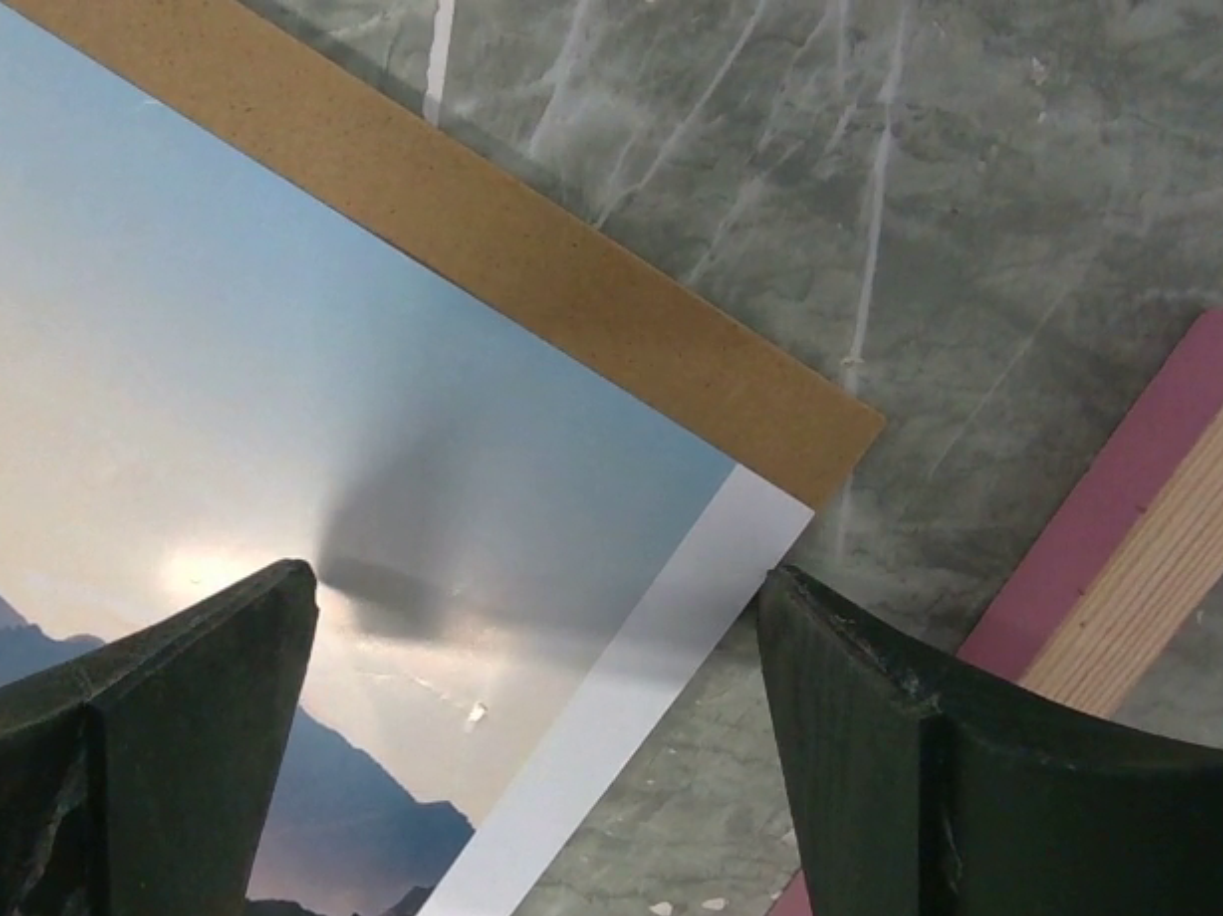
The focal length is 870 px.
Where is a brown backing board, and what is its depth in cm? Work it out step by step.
Location: (196, 50)
Edges: (415, 258), (478, 157)
Span in the image = √((478 − 415)² + (258 − 157)²) = 119 px
True span ≈ 1.9 cm
Depth = focal length × true span ÷ span in the image = 870 × 1.9 ÷ 119 = 13.9 cm
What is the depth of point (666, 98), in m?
0.133
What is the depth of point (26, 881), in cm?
7.1
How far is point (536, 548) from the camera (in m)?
0.157
